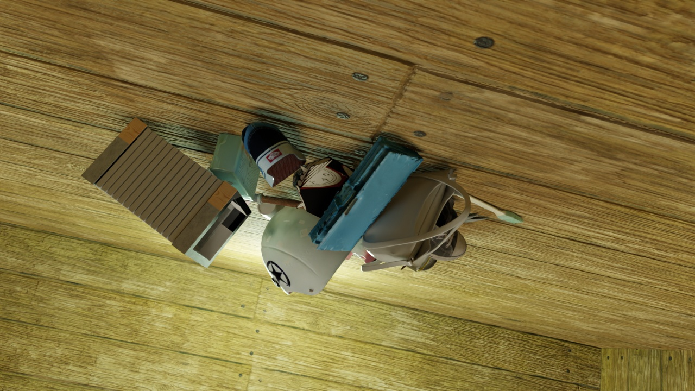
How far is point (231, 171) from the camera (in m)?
0.958
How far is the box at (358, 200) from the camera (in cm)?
84.9
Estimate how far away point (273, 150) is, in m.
0.846
